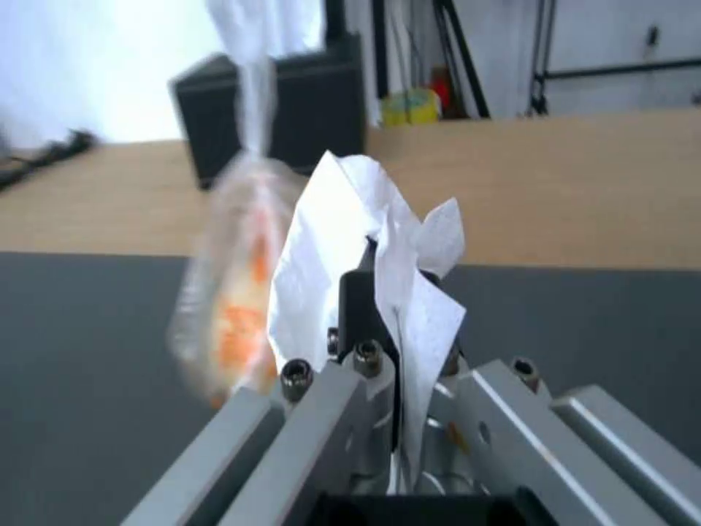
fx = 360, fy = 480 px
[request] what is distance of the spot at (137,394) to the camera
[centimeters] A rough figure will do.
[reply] Estimated at 22 centimeters.
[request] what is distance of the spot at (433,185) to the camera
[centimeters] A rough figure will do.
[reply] Estimated at 36 centimeters.
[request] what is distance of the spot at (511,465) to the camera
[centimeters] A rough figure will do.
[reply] Estimated at 7 centimeters.
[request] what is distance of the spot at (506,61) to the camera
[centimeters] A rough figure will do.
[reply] Estimated at 244 centimeters.
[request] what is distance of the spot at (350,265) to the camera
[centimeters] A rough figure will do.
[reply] Estimated at 13 centimeters.
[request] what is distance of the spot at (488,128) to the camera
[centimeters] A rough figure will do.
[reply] Estimated at 45 centimeters.
